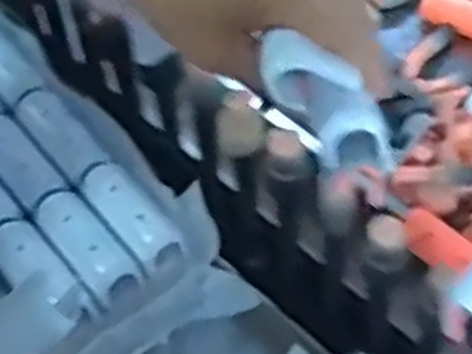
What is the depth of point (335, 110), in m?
0.407
